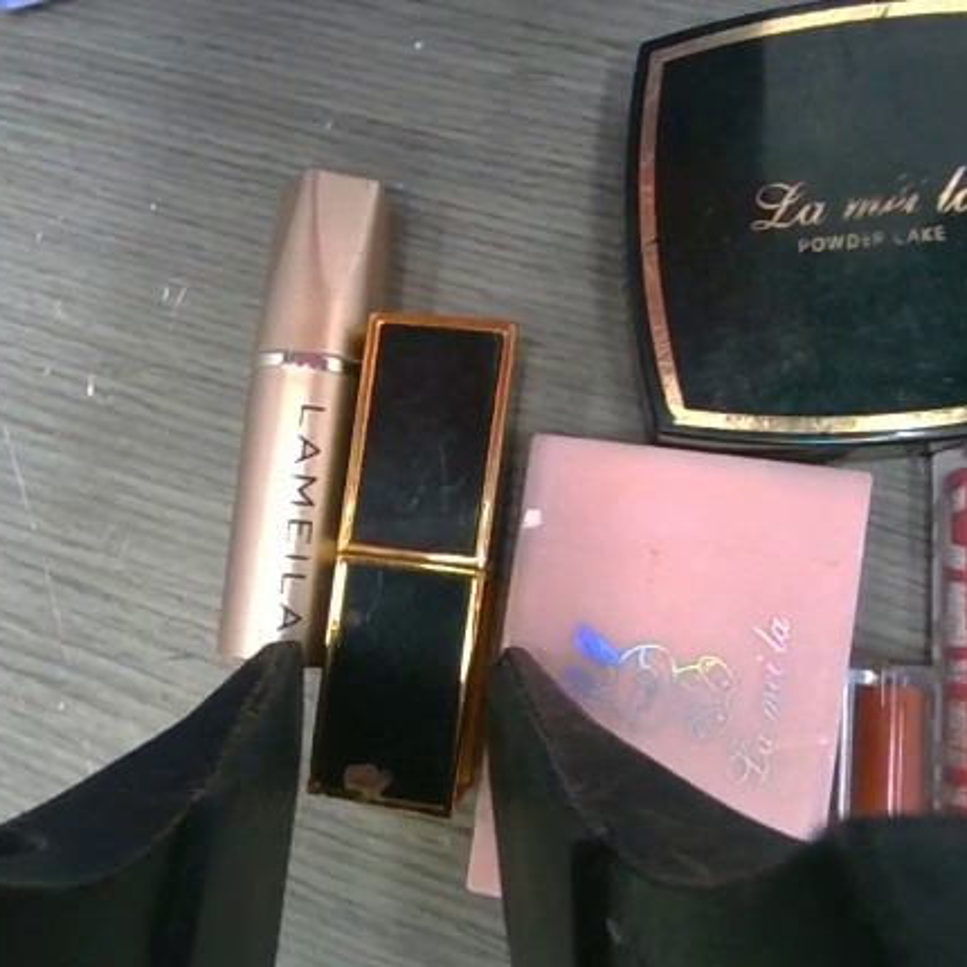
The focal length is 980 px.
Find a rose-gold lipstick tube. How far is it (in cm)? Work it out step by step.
Pixel: (331, 241)
Opposite edges: (249, 411), (351, 428)
Span in pixels = √((351 - 249)² + (428 - 411)²) = 103 px
Actual span ≈ 1.7 cm
Distance = focal length × actual span / span in pixels = 980 × 1.7 / 103 = 16.2 cm
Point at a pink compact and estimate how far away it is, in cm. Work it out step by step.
Pixel: (689, 552)
Opposite edges: (504, 613), (847, 656)
Span in pixels = √((847 - 504)² + (656 - 613)²) = 346 px
Actual span ≈ 5.2 cm
Distance = focal length × actual span / span in pixels = 980 × 5.2 / 346 = 14.7 cm
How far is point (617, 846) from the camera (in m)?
0.07
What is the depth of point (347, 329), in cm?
15.6
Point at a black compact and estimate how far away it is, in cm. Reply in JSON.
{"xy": [873, 178], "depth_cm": 13.9}
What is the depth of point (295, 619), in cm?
15.5
